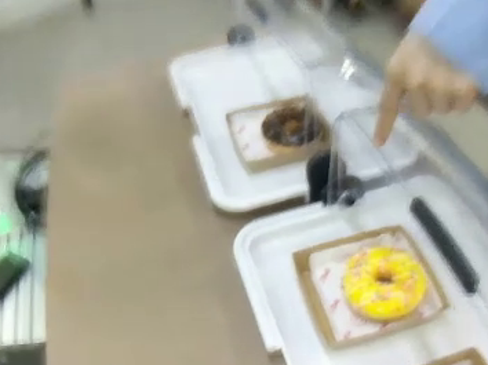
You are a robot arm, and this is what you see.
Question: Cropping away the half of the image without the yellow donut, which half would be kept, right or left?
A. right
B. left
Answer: A.

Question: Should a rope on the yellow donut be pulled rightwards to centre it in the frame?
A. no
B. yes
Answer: A.

